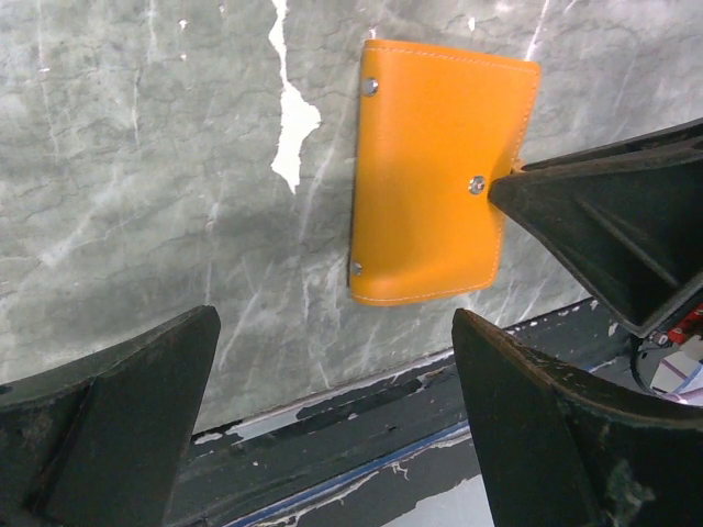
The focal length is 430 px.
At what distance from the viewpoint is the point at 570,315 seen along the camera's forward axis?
0.29 m

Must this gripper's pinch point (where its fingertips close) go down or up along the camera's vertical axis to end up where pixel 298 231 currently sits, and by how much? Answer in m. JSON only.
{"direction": "up", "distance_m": 0.033}

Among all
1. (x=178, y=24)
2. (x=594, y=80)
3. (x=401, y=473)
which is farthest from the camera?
(x=401, y=473)

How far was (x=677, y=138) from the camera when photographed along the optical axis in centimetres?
15.3

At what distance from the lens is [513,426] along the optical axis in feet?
0.31

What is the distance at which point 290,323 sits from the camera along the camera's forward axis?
0.19 metres

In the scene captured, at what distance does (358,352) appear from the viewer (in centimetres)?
21.7

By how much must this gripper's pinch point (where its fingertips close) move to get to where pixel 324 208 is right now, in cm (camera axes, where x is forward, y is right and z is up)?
(3.0, -1.2, 4.3)

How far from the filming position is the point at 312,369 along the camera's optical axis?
207 millimetres

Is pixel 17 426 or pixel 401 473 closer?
pixel 17 426

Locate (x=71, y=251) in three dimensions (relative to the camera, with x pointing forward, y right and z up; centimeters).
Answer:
(14.3, -9.3, 0.5)

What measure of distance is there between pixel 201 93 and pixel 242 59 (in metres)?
0.02

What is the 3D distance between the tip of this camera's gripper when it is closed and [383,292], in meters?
0.04

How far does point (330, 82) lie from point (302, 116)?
1.6 cm

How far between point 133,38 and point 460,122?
119mm

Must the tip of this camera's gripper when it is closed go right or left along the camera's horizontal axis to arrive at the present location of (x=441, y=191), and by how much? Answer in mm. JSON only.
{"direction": "right", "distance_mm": 37}

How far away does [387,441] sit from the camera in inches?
9.84

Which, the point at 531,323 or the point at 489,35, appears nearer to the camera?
the point at 489,35

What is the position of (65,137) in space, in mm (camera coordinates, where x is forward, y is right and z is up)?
(131, -88, 39)

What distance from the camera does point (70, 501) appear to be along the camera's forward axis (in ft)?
0.24

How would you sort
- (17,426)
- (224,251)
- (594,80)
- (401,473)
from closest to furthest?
(17,426), (224,251), (594,80), (401,473)

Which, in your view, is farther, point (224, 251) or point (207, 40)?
point (224, 251)

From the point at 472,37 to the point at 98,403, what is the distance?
18.8 cm

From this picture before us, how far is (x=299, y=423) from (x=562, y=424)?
0.16 meters

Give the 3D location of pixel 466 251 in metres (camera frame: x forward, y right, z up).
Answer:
(0.199, 0.054, 0.007)

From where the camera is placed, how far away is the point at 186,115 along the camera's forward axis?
0.471 feet

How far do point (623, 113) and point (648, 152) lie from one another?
125 millimetres
